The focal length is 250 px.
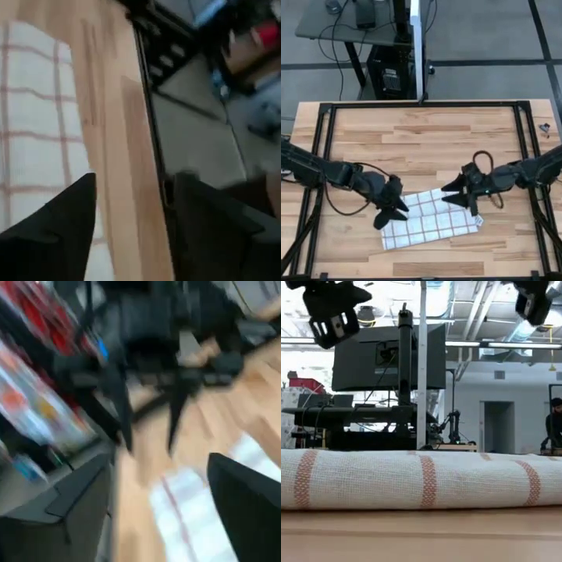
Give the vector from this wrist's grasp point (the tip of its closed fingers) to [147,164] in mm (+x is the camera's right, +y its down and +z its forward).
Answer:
(10, 17, 274)

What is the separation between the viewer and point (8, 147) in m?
0.256

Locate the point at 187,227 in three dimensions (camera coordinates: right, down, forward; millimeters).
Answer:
(17, 32, 94)

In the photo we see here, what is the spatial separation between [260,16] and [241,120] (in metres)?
2.656

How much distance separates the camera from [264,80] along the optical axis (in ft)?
10.211

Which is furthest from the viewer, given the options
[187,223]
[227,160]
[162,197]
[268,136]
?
[268,136]

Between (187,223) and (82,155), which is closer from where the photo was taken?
(187,223)

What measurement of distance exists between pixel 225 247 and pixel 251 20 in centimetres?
71.5

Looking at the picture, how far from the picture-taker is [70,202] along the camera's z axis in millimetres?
74

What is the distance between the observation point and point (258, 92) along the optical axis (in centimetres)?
320.9

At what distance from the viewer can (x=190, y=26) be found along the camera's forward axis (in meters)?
0.704

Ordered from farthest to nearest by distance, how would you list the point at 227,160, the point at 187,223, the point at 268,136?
the point at 268,136 → the point at 227,160 → the point at 187,223

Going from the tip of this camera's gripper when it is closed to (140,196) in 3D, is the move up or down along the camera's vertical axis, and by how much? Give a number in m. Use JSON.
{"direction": "down", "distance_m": 0.057}

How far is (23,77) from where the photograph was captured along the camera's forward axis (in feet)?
1.016

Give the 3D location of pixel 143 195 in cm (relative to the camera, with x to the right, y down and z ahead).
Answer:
(0.3, 7.6, 35.1)

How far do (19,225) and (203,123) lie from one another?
2.520 m

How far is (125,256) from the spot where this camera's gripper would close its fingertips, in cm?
21.4

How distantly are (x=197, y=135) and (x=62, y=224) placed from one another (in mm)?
2325

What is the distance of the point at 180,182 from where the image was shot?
0.101 metres

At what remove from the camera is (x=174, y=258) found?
13.24 inches

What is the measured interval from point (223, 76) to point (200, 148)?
1.217 metres

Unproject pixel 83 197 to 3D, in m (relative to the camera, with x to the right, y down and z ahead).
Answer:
(-0.018, 0.018, 0.078)

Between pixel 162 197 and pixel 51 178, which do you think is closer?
pixel 51 178

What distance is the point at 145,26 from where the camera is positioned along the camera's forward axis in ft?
1.997

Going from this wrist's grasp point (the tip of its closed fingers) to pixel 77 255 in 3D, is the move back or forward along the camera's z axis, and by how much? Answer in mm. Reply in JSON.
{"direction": "back", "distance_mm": 40}

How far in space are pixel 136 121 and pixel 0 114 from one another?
0.686 ft
